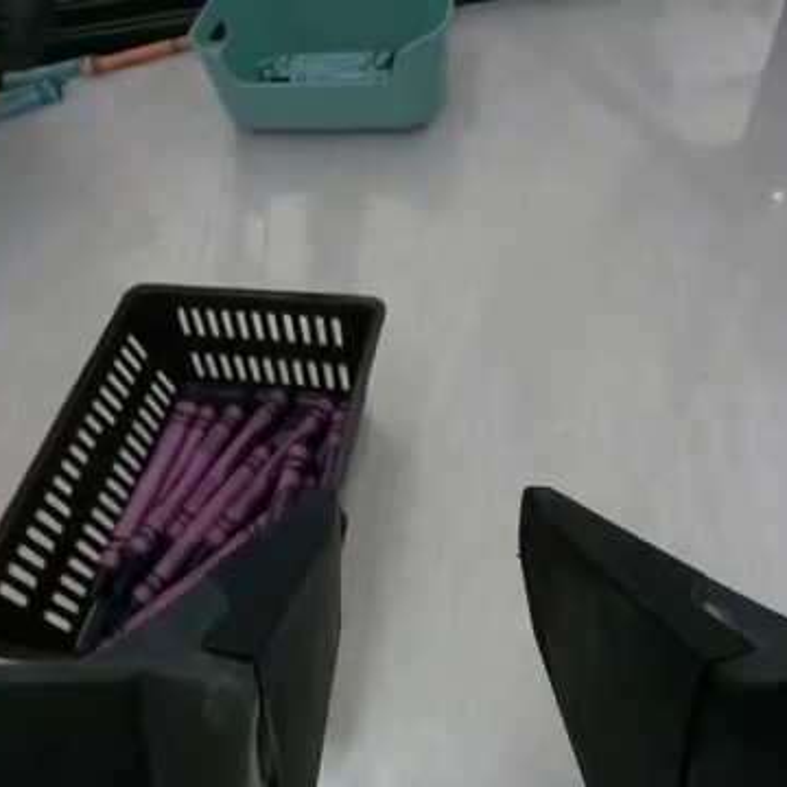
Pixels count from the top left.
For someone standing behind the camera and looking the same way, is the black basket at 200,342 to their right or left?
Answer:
Left
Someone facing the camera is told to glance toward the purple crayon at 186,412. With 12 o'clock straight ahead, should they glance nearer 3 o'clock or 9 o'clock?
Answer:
3 o'clock
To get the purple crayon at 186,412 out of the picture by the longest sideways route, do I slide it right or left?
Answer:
Right
